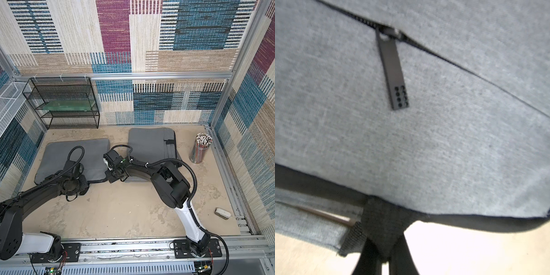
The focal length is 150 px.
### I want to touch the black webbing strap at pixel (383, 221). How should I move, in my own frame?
0.1 in left, then 0.5 in up, then 0.3 in back.

